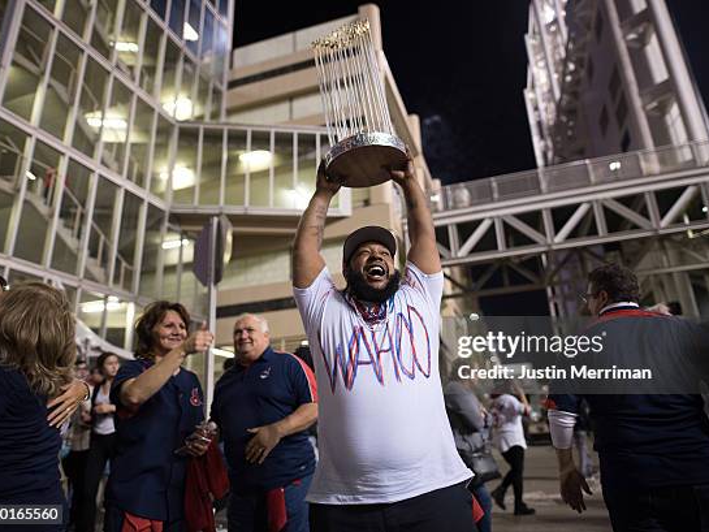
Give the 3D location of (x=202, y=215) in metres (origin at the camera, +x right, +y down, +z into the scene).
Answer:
(-5.80, -1.94, 18.49)

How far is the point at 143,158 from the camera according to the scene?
17508 mm

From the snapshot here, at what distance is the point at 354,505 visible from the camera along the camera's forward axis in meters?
1.80

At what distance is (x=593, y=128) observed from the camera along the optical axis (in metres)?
33.8

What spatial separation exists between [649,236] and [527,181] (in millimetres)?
4459

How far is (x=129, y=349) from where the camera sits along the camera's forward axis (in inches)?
579

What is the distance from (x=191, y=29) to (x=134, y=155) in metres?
7.46

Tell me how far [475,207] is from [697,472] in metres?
16.0

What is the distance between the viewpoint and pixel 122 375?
2.94 meters

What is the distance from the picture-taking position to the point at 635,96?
23.0 meters

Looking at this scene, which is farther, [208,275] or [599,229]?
[599,229]

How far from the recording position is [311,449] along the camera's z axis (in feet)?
11.0

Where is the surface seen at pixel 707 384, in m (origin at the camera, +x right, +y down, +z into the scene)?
(2.03, 0.68, 2.68)

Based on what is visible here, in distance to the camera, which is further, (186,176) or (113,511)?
(186,176)

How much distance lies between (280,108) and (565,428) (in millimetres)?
24340

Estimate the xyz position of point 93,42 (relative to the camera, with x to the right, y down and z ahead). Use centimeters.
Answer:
(-841, -720, 1570)

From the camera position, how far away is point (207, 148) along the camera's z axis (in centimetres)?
1972

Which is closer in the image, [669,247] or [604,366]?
[604,366]

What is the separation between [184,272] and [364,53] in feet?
56.4

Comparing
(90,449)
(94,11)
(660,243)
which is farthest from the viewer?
(660,243)

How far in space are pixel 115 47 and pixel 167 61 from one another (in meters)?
3.20

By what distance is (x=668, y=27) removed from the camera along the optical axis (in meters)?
21.1

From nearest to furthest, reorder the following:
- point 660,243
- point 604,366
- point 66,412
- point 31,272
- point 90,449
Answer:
point 66,412
point 604,366
point 90,449
point 31,272
point 660,243
